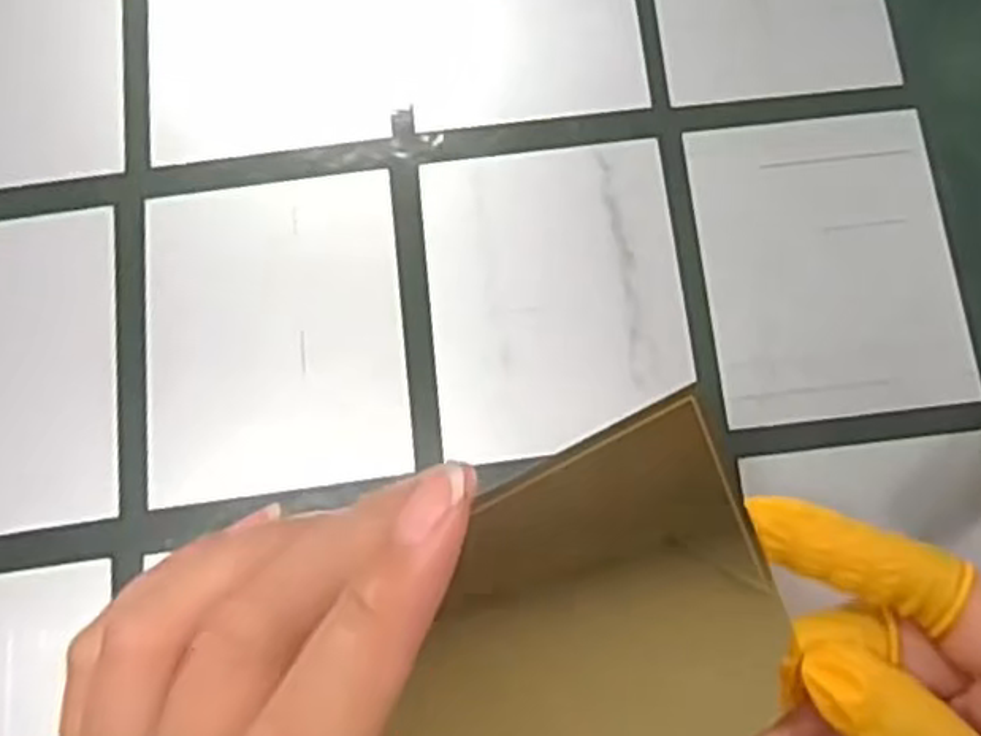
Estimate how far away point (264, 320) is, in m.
0.317
